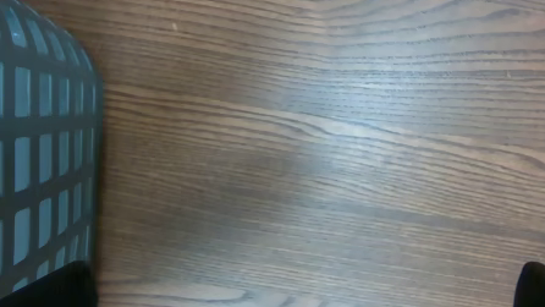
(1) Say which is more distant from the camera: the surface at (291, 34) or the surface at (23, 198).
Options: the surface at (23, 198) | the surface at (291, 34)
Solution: the surface at (291, 34)
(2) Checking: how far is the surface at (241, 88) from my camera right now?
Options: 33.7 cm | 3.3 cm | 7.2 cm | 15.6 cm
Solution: 33.7 cm
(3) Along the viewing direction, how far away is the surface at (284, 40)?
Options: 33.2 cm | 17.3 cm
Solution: 33.2 cm
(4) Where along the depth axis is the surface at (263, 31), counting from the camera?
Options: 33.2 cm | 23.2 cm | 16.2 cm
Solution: 33.2 cm
